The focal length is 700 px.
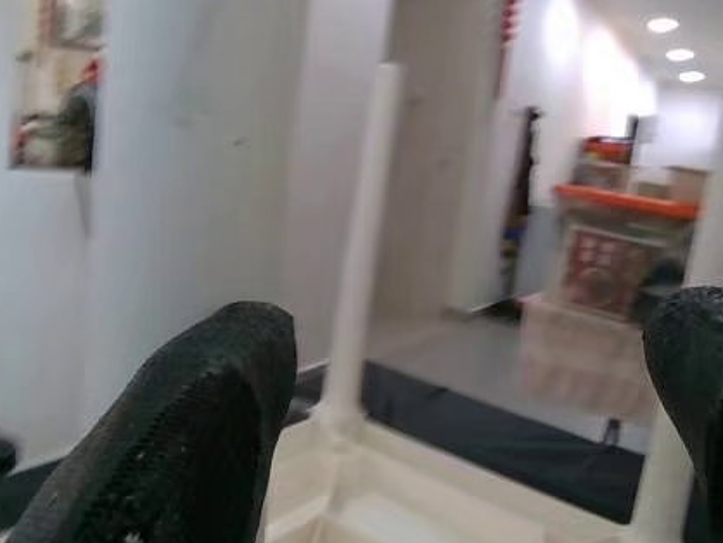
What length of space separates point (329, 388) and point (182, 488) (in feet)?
2.021

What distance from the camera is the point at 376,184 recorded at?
1.992 feet

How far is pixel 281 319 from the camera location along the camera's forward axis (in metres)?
0.100

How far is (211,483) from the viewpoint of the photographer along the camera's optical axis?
7.3cm

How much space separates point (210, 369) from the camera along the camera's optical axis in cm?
7.6

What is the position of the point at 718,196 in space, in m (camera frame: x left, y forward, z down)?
(-0.242, 0.452, -0.051)

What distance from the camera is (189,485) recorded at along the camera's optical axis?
6.8cm

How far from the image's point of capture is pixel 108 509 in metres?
0.062

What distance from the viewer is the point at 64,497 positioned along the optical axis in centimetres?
6.3

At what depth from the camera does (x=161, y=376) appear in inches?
2.96

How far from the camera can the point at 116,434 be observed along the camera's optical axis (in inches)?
2.66

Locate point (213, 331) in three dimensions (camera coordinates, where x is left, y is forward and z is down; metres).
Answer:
(0.018, 0.087, 0.007)

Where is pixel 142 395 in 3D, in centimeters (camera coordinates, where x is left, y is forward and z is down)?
(2.2, 7.2, 1.2)
